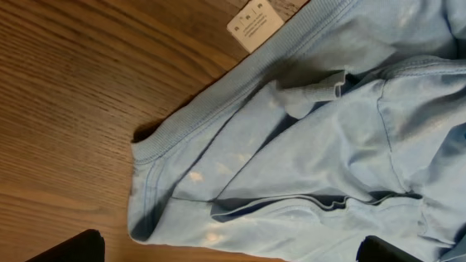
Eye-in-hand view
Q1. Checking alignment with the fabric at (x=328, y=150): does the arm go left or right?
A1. Right.

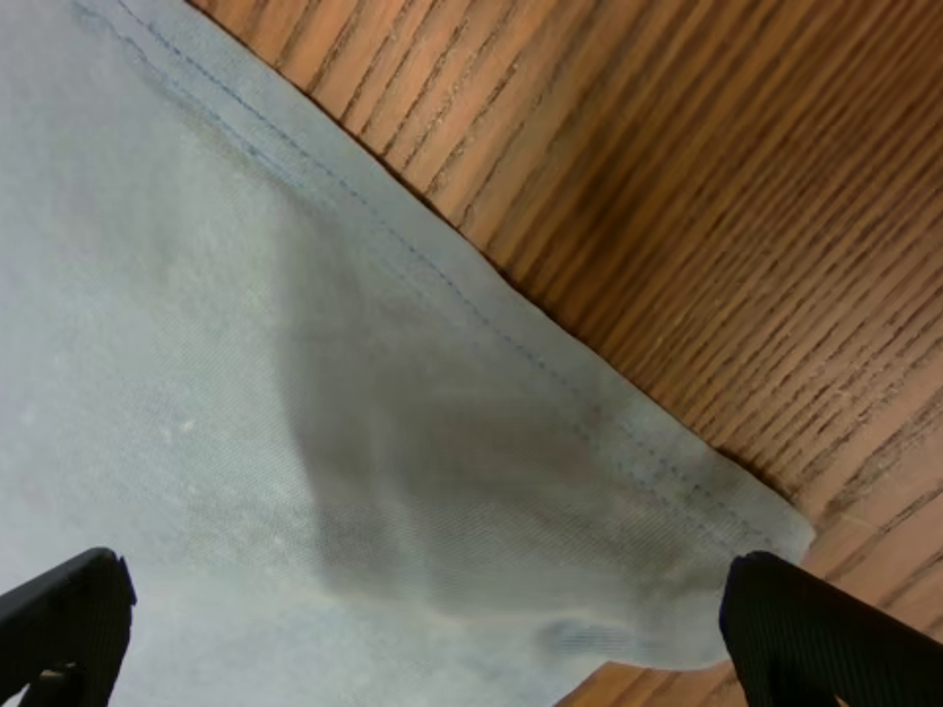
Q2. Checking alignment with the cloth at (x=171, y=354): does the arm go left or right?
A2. Left.

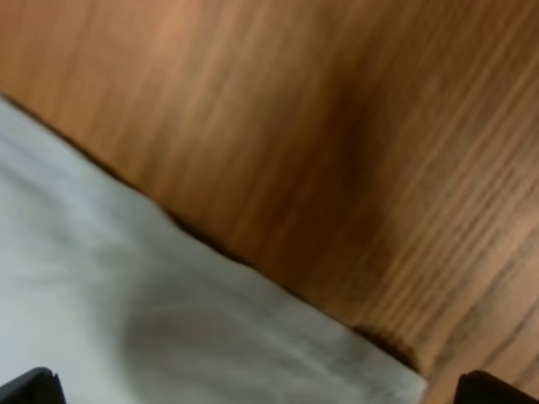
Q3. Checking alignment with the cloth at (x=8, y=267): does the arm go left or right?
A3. Left.

